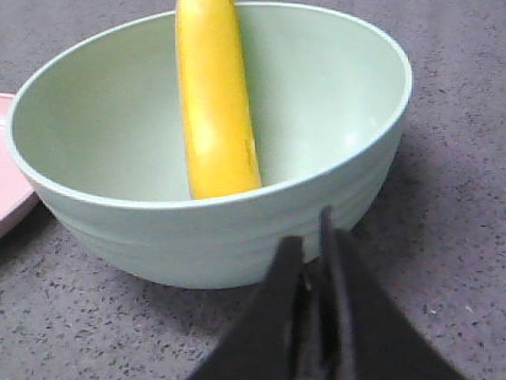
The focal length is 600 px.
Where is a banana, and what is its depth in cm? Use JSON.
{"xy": [223, 166], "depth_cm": 32.1}
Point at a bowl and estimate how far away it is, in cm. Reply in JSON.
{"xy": [94, 137], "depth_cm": 34.9}
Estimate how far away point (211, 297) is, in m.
0.309
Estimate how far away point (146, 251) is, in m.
0.245
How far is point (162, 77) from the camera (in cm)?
38.6
